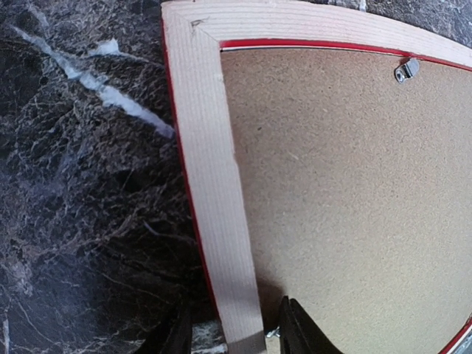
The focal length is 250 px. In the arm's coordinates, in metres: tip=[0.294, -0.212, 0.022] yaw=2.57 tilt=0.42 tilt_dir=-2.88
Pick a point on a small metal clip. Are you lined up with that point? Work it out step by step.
Small metal clip: pixel (407, 70)
Going straight down, the gripper lands at: (235, 311)
Offset right in the picture ~ 0.095 m
Offset up in the picture ~ 0.106 m
Picture right, in the arm's axes = (cos(yaw), sin(yaw)) = (cos(2.57), sin(2.57)) = (-0.841, 0.541)
Picture up, in the arm's axes = (-sin(yaw), cos(yaw)) = (-0.541, -0.841)
Move = offset right * picture right + offset up * picture up = 0.095 * (-0.841, 0.541) + 0.106 * (-0.541, -0.841) = (-0.137, -0.038) m
Goal = tip + move = (0.294, -0.212) + (-0.137, -0.038) = (0.157, -0.250) m
Length of the move = sqrt((-0.137)**2 + (-0.038)**2) = 0.142 m
Lined up (within 0.02 m)? 0.142 >= 0.02, so no
